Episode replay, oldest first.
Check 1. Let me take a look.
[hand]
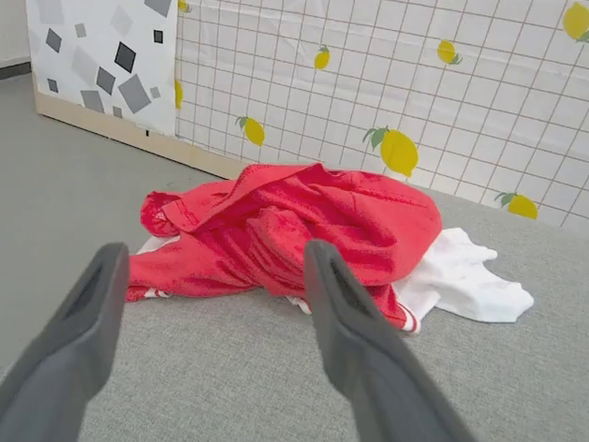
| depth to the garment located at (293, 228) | 30.6 cm |
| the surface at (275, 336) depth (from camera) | 30.0 cm |
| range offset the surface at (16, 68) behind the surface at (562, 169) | 74.0 cm |
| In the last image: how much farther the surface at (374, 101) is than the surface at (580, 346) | 68.3 cm |
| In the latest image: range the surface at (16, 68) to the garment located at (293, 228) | 190.0 cm |
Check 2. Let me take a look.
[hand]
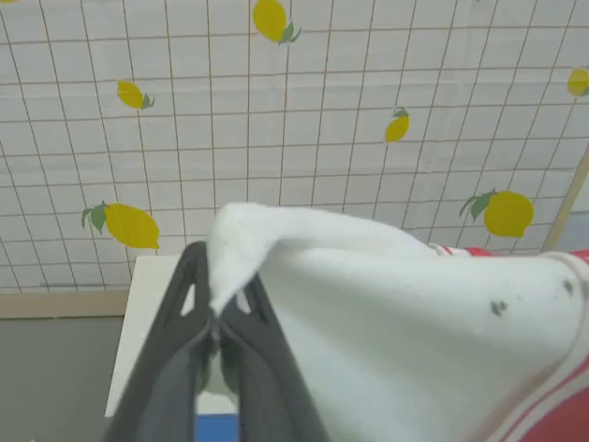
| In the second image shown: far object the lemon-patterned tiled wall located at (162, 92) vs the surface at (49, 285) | the surface at (49, 285) |
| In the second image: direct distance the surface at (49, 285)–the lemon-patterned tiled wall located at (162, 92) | 40.4 cm |
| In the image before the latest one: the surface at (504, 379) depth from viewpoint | 30.0 cm |
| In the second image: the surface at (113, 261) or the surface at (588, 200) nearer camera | the surface at (113, 261) |
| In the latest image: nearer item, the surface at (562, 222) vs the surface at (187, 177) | the surface at (187, 177) |
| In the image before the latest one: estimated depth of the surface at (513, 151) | 97.4 cm |
